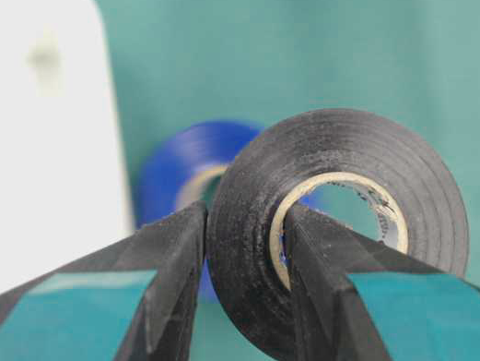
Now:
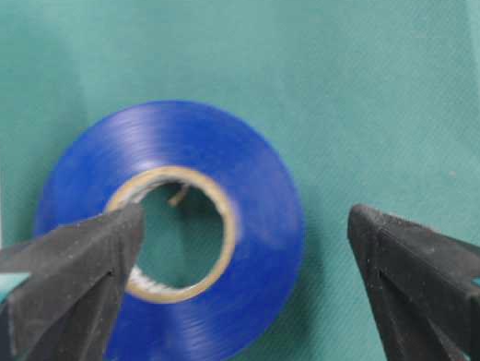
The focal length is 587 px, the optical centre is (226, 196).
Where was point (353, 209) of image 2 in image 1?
moved
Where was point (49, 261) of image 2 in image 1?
on the gripper
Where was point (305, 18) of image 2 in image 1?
[315, 64]
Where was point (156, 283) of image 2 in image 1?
hidden
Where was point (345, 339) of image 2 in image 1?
hidden
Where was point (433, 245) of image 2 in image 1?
on the gripper
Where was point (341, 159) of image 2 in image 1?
hidden
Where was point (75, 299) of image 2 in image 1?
on the gripper
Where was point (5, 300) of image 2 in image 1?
on the gripper
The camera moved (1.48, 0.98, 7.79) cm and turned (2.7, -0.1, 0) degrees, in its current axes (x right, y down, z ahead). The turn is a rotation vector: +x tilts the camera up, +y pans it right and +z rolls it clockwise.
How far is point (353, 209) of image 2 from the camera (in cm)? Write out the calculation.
In image 1: it moved, so can't triangulate
Estimated depth ≈ 15.9 cm
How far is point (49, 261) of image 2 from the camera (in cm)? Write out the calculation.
In image 1: it moves with the camera, so can't triangulate
Estimated depth ≈ 11.3 cm
